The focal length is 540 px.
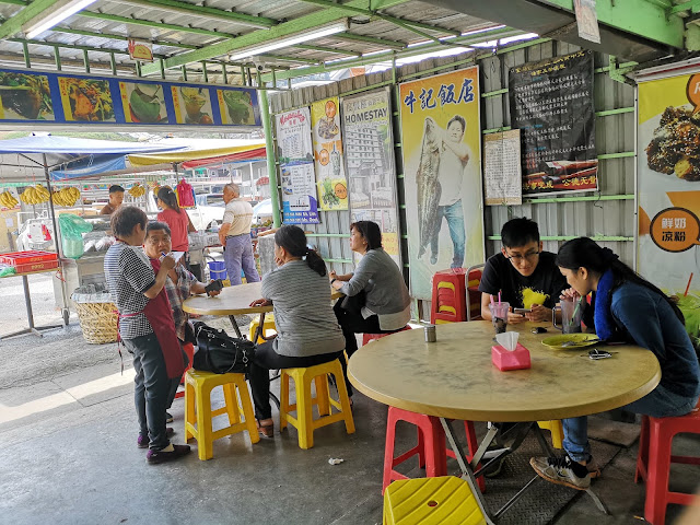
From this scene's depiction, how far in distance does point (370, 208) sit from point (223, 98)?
6.56 feet

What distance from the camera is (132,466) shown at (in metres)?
3.30

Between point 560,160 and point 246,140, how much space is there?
680 cm

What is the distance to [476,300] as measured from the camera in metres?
4.46

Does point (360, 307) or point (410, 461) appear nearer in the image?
point (410, 461)

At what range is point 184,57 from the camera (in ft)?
17.5

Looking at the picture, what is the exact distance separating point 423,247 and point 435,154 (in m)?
1.00

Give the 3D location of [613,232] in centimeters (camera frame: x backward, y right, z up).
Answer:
(-446, 218, 25)

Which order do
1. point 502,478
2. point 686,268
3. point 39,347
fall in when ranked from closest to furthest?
point 502,478 < point 686,268 < point 39,347

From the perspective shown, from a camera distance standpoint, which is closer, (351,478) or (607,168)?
(351,478)

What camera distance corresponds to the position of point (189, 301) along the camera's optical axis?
3941 mm

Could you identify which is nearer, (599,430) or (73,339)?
(599,430)

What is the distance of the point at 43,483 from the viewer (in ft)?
10.4

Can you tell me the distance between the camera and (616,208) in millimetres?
4414

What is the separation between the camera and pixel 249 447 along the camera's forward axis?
11.2 ft

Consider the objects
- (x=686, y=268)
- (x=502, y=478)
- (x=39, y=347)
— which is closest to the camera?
(x=502, y=478)

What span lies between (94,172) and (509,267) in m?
7.52

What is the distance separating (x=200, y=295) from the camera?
4.12m

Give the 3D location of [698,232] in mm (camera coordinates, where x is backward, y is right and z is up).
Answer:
(-3889, 2512, 217)

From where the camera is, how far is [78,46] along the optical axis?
4.83 m

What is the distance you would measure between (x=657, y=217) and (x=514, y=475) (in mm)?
2426

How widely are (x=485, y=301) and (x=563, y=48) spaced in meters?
2.52

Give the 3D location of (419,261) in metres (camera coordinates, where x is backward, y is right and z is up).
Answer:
(-5.91, 0.76, 0.01)
